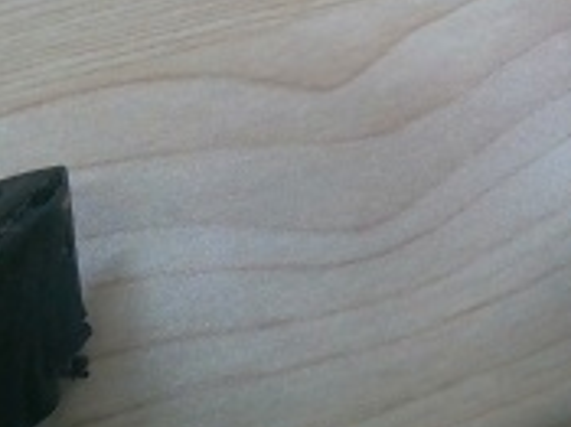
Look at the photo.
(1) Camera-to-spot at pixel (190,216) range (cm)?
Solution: Somewhere near 14.0 centimeters.
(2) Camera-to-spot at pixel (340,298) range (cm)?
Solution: Somewhere near 13.5 centimeters.
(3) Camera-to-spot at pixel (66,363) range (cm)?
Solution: Somewhere near 9.7 centimeters.
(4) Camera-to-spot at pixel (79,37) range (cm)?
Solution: Somewhere near 15.3 centimeters.
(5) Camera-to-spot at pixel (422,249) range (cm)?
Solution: Somewhere near 13.8 centimeters.
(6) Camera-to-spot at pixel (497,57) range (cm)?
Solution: Somewhere near 15.2 centimeters.
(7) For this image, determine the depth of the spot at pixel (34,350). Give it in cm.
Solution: It's 8.9 centimeters away.
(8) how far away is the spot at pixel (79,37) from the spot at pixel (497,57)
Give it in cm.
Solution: 9.1 centimeters or so.
